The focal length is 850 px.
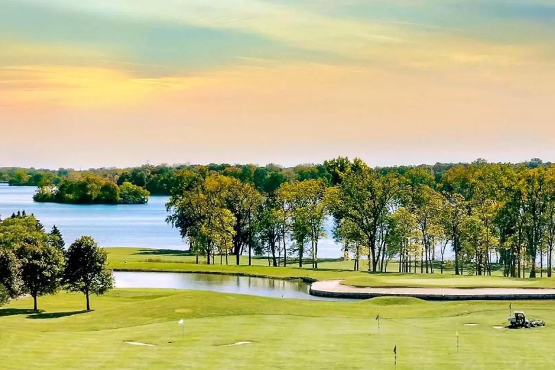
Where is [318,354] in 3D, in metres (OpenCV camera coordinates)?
(2.28, 9.34, 46.70)

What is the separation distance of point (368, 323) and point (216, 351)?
16659 millimetres

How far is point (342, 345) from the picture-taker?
49.5m

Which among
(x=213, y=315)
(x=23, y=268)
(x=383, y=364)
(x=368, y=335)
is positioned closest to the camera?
(x=383, y=364)

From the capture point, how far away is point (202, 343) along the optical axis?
51.1 meters

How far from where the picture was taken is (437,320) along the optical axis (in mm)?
66889

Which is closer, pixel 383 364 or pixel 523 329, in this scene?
pixel 383 364

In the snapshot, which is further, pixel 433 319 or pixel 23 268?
pixel 23 268

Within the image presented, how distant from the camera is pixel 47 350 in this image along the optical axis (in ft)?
164

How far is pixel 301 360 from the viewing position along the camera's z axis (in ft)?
148

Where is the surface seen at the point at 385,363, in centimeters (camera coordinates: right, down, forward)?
(561, 927, 4408)

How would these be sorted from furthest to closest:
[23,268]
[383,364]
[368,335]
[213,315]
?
[23,268]
[213,315]
[368,335]
[383,364]

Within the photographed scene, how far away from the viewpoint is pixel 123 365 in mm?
44697

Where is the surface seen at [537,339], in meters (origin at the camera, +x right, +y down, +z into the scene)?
(15.86, 9.46, 52.04)

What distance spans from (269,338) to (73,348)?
11910 mm

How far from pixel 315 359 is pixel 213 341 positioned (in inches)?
346

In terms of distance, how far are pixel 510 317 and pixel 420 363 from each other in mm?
22973

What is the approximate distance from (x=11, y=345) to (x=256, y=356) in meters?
15.9

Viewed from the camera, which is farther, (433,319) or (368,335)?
(433,319)

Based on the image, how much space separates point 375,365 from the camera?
142 feet

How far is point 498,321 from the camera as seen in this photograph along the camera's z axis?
213 feet

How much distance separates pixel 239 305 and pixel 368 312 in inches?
439

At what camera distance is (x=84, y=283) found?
79083 millimetres
